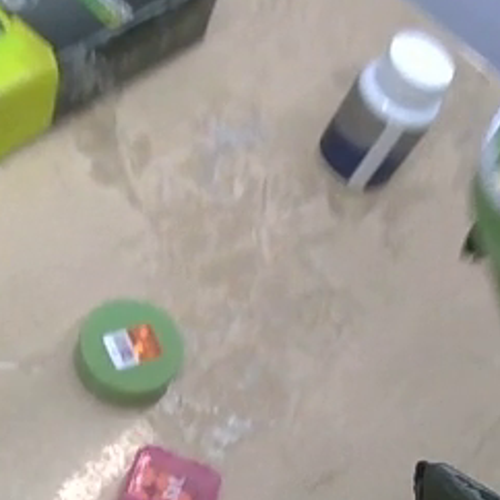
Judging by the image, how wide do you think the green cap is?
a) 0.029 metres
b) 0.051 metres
b
